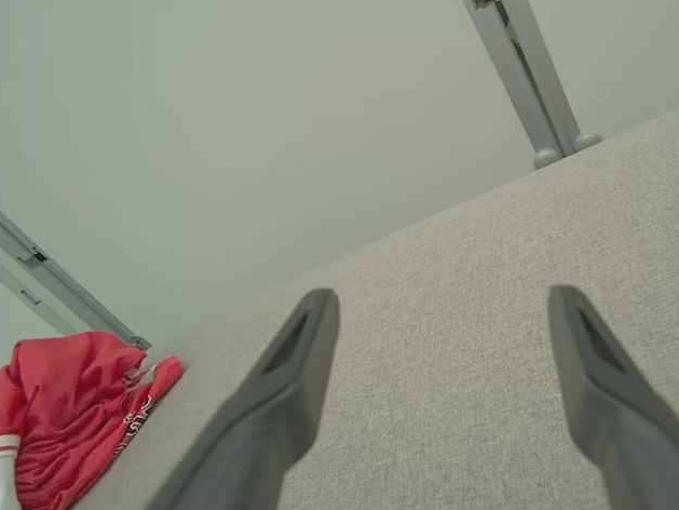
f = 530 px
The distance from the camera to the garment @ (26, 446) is 49.3 centimetres.
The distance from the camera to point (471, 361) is 31.2 centimetres.
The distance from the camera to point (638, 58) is 67.2 centimetres.
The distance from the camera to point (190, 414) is 48.1 centimetres.
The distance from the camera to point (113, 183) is 104.0 centimetres.
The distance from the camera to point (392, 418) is 31.7 centimetres.
